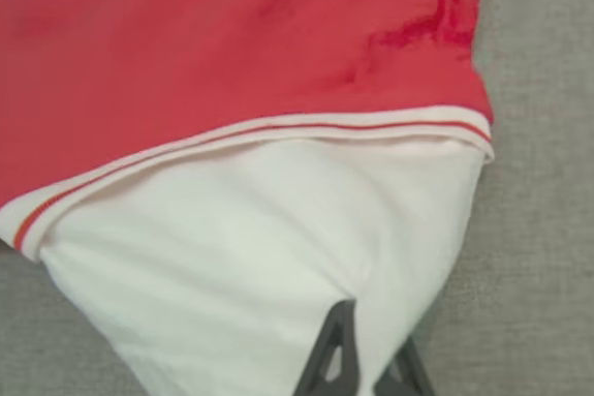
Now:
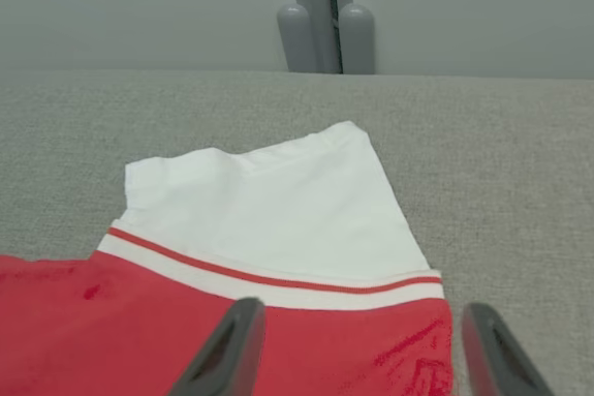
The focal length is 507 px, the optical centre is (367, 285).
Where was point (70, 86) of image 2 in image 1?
out of view
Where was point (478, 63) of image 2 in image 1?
out of view
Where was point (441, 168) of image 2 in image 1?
out of view
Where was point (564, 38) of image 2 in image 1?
out of view
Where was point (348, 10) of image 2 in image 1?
out of view
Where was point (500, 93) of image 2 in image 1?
out of view
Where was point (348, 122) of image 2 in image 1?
out of view
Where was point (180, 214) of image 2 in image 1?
out of view
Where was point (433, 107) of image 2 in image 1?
out of view
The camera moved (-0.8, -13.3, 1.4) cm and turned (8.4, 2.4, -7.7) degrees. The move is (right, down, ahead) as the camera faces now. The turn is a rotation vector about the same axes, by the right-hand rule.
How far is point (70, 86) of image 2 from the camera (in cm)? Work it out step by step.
Match in image 1: out of view, so can't triangulate
Estimated depth ≈ 34.4 cm
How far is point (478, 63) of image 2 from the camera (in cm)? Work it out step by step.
Match in image 1: out of view, so can't triangulate
Estimated depth ≈ 59.4 cm
